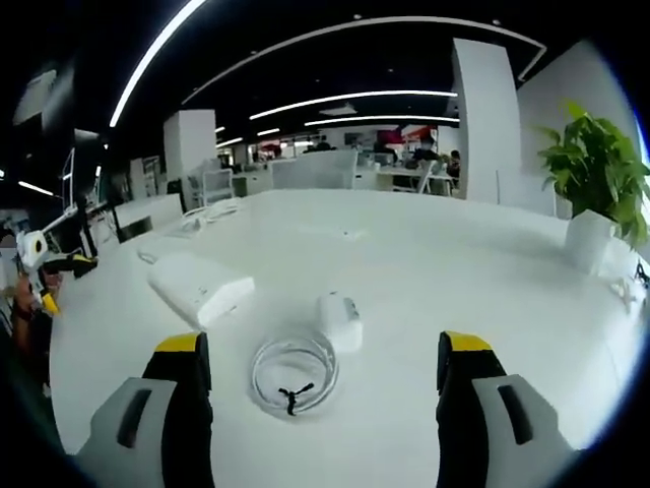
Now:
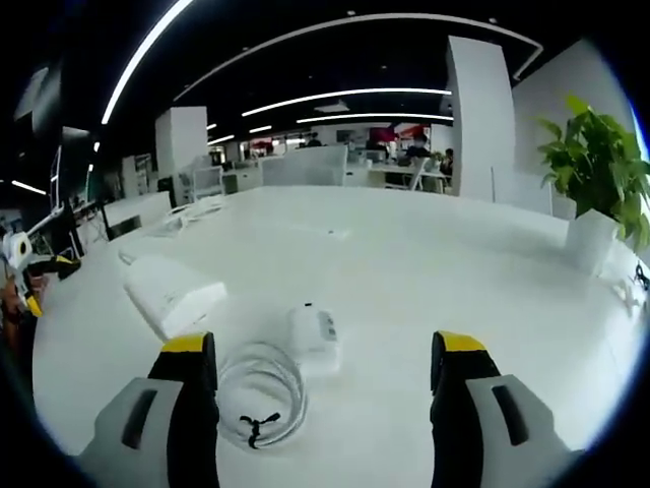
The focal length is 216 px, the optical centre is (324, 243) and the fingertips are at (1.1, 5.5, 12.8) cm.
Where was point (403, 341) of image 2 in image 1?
[415, 325]
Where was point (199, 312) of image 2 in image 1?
[230, 304]
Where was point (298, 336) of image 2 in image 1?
[327, 318]
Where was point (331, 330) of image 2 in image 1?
[356, 313]
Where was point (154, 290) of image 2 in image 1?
[184, 285]
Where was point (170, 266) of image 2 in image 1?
[197, 264]
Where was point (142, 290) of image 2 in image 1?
[170, 285]
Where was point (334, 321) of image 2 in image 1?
[356, 306]
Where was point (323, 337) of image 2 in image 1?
[349, 318]
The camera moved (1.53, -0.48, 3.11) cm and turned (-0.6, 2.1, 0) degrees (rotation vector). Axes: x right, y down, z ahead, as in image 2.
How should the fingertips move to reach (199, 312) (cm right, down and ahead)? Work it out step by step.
Same point in image 1: (230, 304)
Lens distortion: too large to triangulate
Depth ≈ 19.1 cm
Right of the camera ≈ -13.2 cm
Down from the camera ≈ 7.3 cm
From the fingertips = (right, down, depth) - fingertips = (-13.2, 7.3, 19.1) - (1.1, 5.5, 12.8) = (-14.3, 1.8, 6.3) cm
If I closed now, would that point be between the fingertips? no
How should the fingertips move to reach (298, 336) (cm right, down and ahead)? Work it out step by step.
Same point in image 1: (327, 318)
Lens distortion: too large to triangulate
Depth ≈ 13.7 cm
Right of the camera ≈ -1.8 cm
Down from the camera ≈ 6.4 cm
From the fingertips = (right, down, depth) - fingertips = (-1.8, 6.4, 13.7) - (1.1, 5.5, 12.8) = (-2.9, 0.9, 0.9) cm
If I closed now, would that point be between the fingertips? maybe
